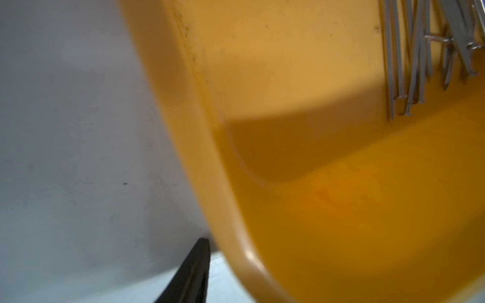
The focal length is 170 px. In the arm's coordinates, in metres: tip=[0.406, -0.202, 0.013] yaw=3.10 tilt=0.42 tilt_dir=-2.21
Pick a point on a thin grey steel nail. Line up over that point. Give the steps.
Thin grey steel nail: at (418, 18)
Going straight down, the gripper lands at: (237, 237)
Gap right in the picture ≈ 0.114 m
Gap up in the picture ≈ 0.124 m
Picture right, in the arm's axes = (cos(yaw), sin(yaw)) = (cos(3.10), sin(3.10)) = (-0.999, 0.042)
Picture up, in the arm's axes = (-sin(yaw), cos(yaw)) = (-0.042, -0.999)
Move = gap right · picture right + gap up · picture up = 0.114 · (-0.999, 0.042) + 0.124 · (-0.042, -0.999) = (-0.119, -0.119) m
New position = tip + move = (0.406, -0.202) + (-0.119, -0.119) = (0.287, -0.321) m
Distance to move = √((-0.119)² + (-0.119)²) = 0.168 m
Lined up to begin with (within 0.02 m)? 0.168 ≥ 0.02, so no
